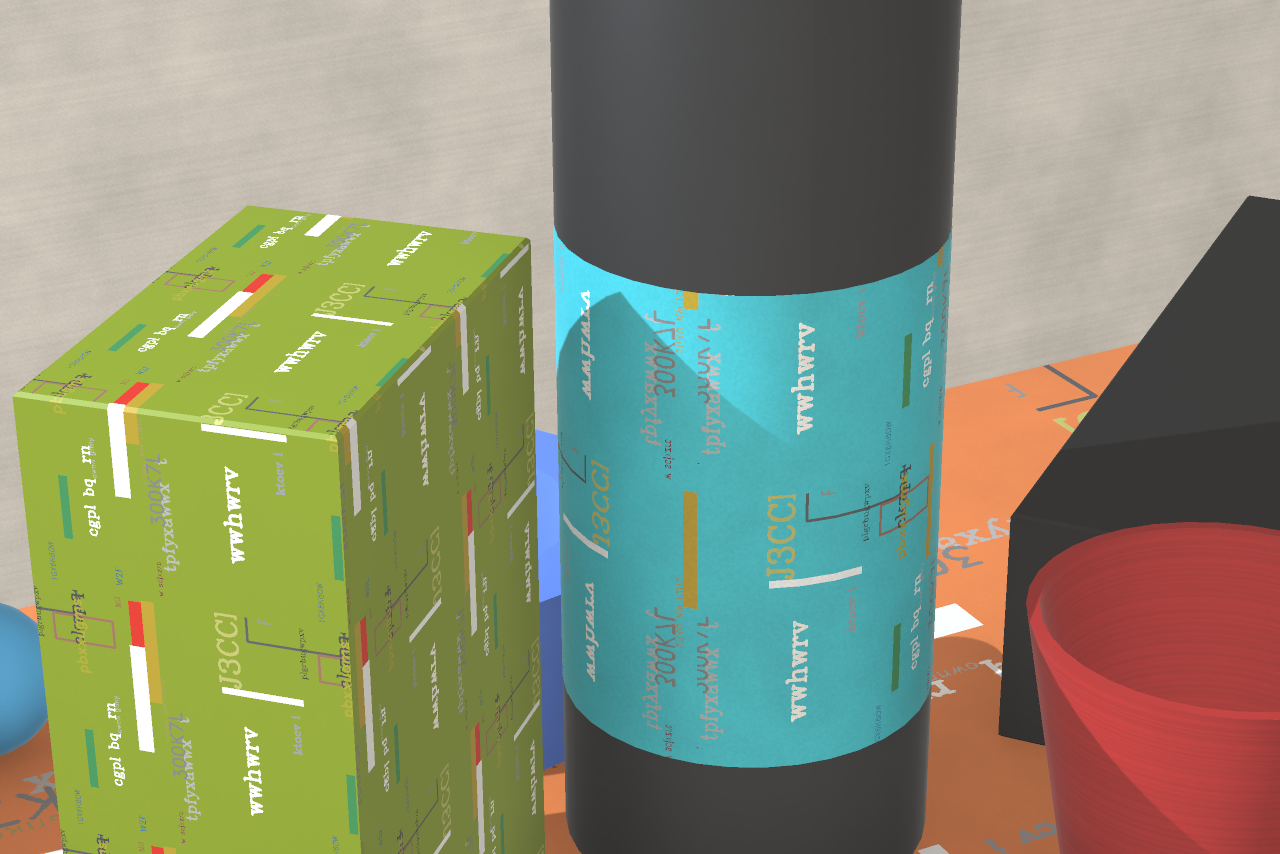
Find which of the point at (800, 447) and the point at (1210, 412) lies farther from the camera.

the point at (1210, 412)

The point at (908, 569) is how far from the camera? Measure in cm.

63.8 cm

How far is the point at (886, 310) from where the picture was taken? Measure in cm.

60.3 cm

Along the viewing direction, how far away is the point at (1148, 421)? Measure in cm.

74.7 cm

